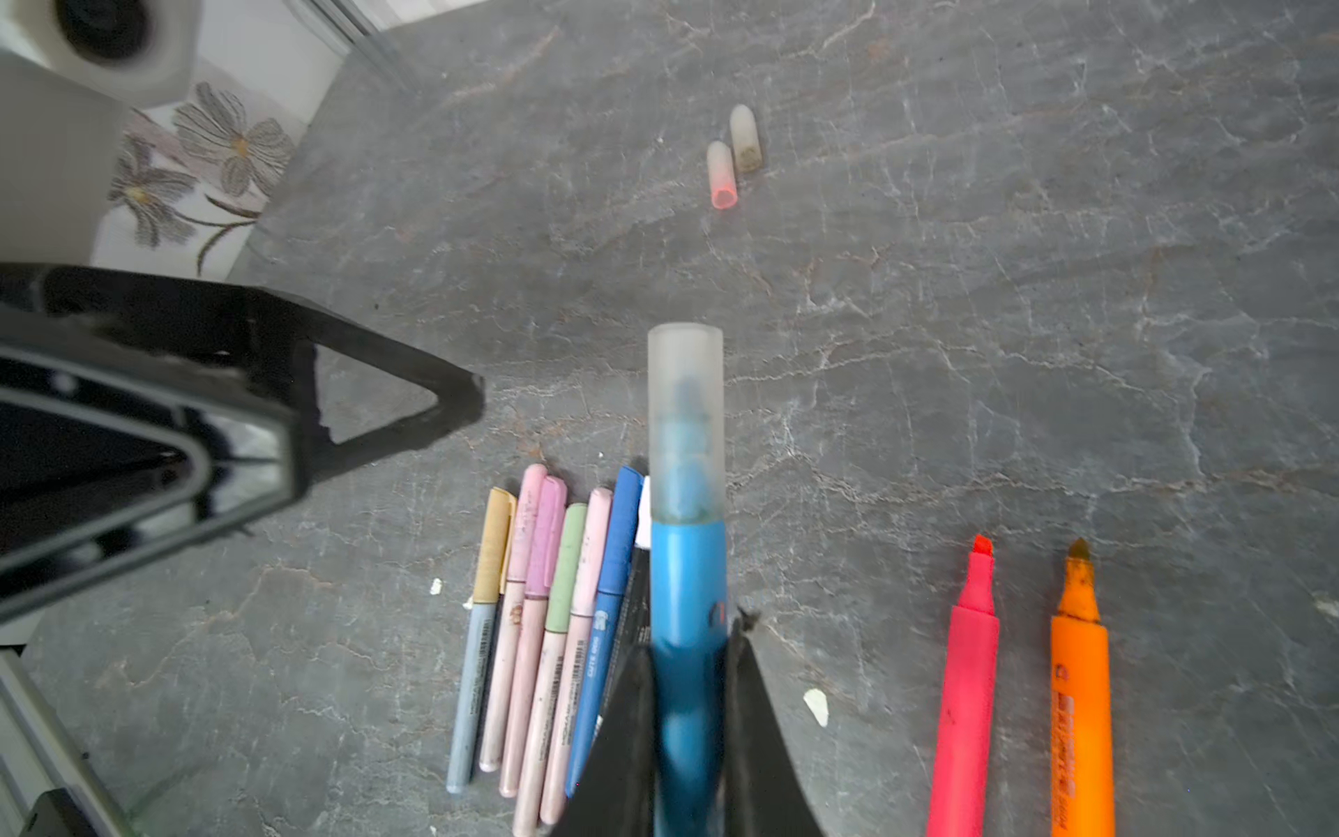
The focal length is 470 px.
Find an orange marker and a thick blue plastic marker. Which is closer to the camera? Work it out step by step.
Orange marker: pixel (1081, 658), depth ≈ 15.4 cm
Thick blue plastic marker: pixel (685, 353), depth ≈ 9.0 cm
Compare the depths: 9.0 < 15.4
Closer to the camera: thick blue plastic marker
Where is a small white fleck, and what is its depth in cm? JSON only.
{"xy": [816, 699], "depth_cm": 19.0}
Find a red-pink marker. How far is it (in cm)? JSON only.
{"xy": [973, 629], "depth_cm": 16.8}
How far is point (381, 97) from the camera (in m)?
0.51
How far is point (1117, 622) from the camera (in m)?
0.16
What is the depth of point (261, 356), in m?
0.16
